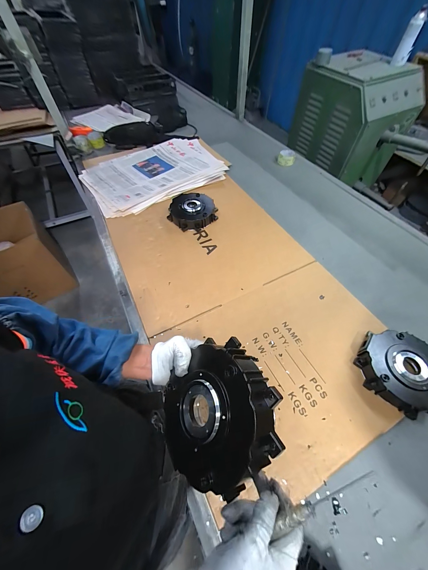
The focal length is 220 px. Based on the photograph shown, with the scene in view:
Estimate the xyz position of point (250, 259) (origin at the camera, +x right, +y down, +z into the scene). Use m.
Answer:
(0.125, -0.087, 0.737)

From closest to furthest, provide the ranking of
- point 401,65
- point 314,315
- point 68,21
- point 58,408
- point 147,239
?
1. point 58,408
2. point 314,315
3. point 147,239
4. point 401,65
5. point 68,21

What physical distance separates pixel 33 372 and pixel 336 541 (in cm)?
56.2

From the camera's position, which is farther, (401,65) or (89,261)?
(89,261)

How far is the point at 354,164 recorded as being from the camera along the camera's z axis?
1128mm

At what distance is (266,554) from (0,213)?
183.5 cm

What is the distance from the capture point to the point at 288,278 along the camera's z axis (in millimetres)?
693

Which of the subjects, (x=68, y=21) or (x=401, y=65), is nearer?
(x=401, y=65)

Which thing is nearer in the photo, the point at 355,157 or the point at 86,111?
the point at 355,157

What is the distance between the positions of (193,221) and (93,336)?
54.9 cm

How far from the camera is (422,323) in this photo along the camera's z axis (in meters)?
0.638

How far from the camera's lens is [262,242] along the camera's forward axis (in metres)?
0.782

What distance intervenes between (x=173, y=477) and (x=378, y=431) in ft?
1.412

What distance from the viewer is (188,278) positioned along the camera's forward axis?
69.5cm

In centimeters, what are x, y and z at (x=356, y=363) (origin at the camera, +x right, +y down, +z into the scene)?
(34.8, 19.3, 52.9)

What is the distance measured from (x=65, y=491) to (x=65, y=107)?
193.2 centimetres

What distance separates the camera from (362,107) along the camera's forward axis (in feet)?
2.965

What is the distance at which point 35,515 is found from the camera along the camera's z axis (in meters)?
0.143

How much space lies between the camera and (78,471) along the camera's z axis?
0.172 meters

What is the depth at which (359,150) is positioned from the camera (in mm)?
1057

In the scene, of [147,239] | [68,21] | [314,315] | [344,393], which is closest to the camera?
[344,393]

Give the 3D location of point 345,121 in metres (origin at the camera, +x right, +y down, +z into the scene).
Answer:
(0.628, -0.782, 1.028)

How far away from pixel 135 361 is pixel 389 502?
0.542m
